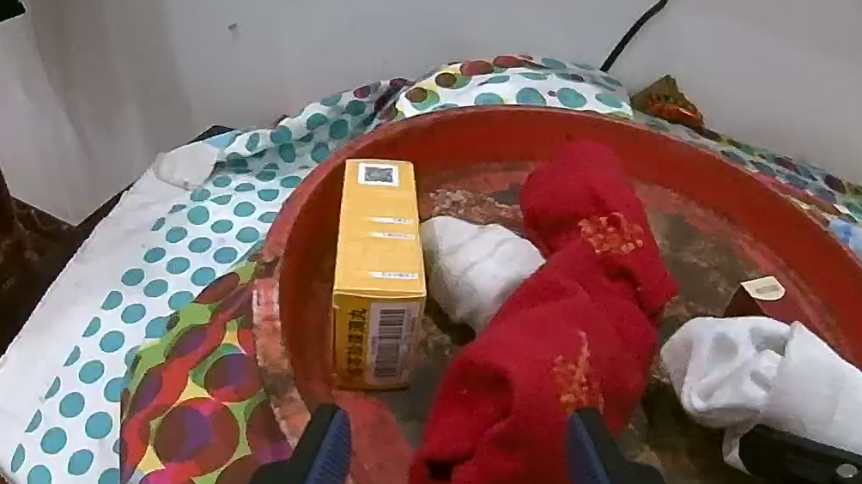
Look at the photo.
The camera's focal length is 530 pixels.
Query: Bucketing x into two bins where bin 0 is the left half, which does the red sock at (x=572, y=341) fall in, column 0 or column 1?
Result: Column 1
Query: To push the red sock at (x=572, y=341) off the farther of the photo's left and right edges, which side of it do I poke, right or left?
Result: Right
